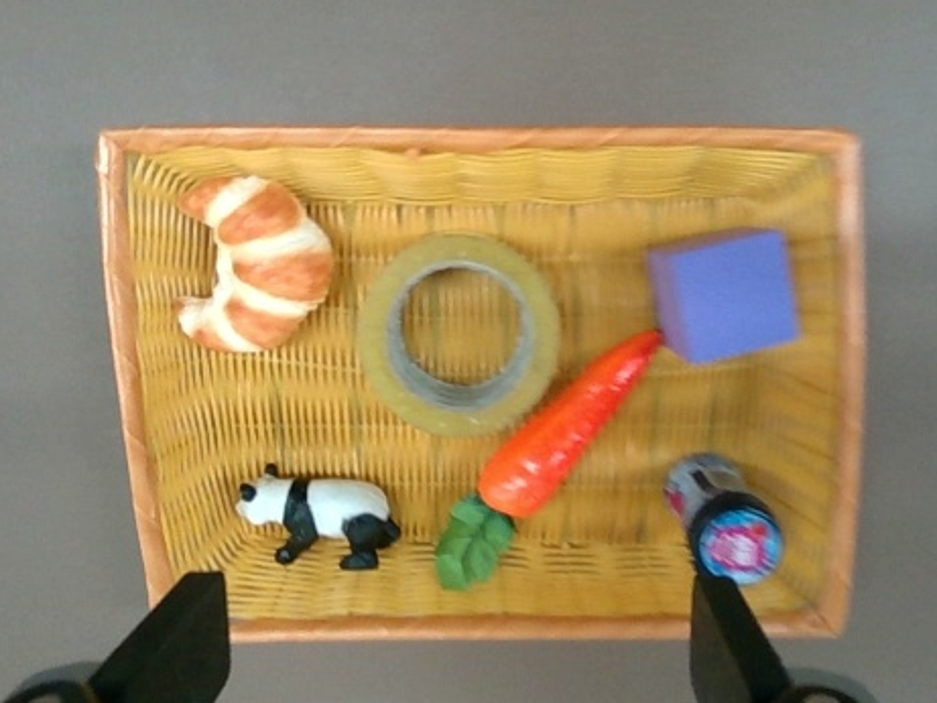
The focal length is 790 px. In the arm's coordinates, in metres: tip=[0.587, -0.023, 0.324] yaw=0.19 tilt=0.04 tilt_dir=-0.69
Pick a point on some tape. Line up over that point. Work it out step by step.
Tape: pixel (446, 407)
Where the gripper would land: (479, 363)
Offset right in the picture ≈ -0.017 m
Offset up in the picture ≈ -0.016 m
Picture right, in the arm's axes = (cos(yaw), sin(yaw)) = (cos(0.19), sin(0.19)) = (0.982, 0.189)
Picture up, in the arm's axes = (-sin(yaw), cos(yaw)) = (-0.189, 0.982)
Move = offset right × picture right + offset up × picture up = -0.017 × (0.982, 0.189) + (-0.016) × (-0.189, 0.982) = (-0.014, -0.019) m
Target = tip + move = (0.587, -0.023) + (-0.014, -0.019) = (0.573, -0.042) m
Length of the move = √((-0.014)² + (-0.019)²) = 0.024 m
Lined up before moving (within 0.02 m)? 0.024 ≥ 0.02, so no
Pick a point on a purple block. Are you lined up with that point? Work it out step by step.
Purple block: pixel (726, 293)
Where the gripper would land: (479, 363)
Offset right in the picture ≈ 0.133 m
Offset up in the picture ≈ 0.046 m
Picture right, in the arm's axes = (cos(yaw), sin(yaw)) = (cos(0.19), sin(0.19)) = (0.982, 0.189)
Picture up, in the arm's axes = (-sin(yaw), cos(yaw)) = (-0.189, 0.982)
Move = offset right × picture right + offset up × picture up = 0.133 × (0.982, 0.189) + 0.046 × (-0.189, 0.982) = (0.122, 0.070) m
Target = tip + move = (0.587, -0.023) + (0.122, 0.070) = (0.709, 0.047) m
Length of the move = √(0.122² + 0.070²) = 0.141 m
Lined up (within 0.02 m)? 0.141 ≥ 0.02, so no
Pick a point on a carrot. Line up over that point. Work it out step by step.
Carrot: pixel (527, 472)
Where the gripper would land: (479, 363)
Offset right in the picture ≈ 0.027 m
Offset up in the picture ≈ -0.058 m
Picture right, in the arm's axes = (cos(yaw), sin(yaw)) = (cos(0.19), sin(0.19)) = (0.982, 0.189)
Picture up, in the arm's axes = (-sin(yaw), cos(yaw)) = (-0.189, 0.982)
Move = offset right × picture right + offset up × picture up = 0.027 × (0.982, 0.189) + (-0.058) × (-0.189, 0.982) = (0.037, -0.052) m
Target = tip + move = (0.587, -0.023) + (0.037, -0.052) = (0.624, -0.075) m
Length of the move = √(0.037² + (-0.052)²) = 0.064 m
Lined up before moving (within 0.02 m)? 0.064 ≥ 0.02, so no
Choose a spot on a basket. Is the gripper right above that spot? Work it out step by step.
Basket: pixel (580, 202)
Where the gripper would land: (479, 363)
Offset right in the picture ≈ 0.062 m
Offset up in the picture ≈ 0.096 m
Picture right, in the arm's axes = (cos(yaw), sin(yaw)) = (cos(0.19), sin(0.19)) = (0.982, 0.189)
Picture up, in the arm's axes = (-sin(yaw), cos(yaw)) = (-0.189, 0.982)
Move = offset right × picture right + offset up × picture up = 0.062 × (0.982, 0.189) + 0.096 × (-0.189, 0.982) = (0.043, 0.106) m
Target = tip + move = (0.587, -0.023) + (0.043, 0.106) = (0.630, 0.083) m
Length of the move = √(0.043² + 0.106²) = 0.114 m
Lined up (within 0.02 m)? 0.114 ≥ 0.02, so no
